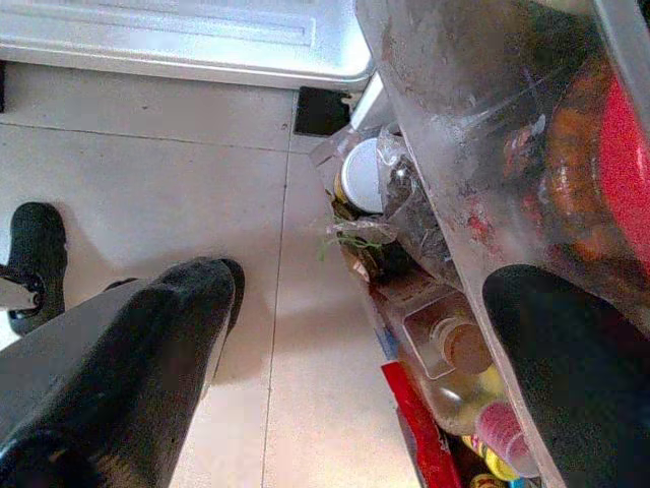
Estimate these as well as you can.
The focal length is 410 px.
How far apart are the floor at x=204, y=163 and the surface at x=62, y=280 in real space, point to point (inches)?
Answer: 10.6 inches
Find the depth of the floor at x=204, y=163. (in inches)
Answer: 23.9 inches
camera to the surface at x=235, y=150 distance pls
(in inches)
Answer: 24.0 inches
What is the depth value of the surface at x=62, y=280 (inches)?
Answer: 23.6 inches
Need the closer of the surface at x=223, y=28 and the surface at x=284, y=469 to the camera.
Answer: the surface at x=223, y=28
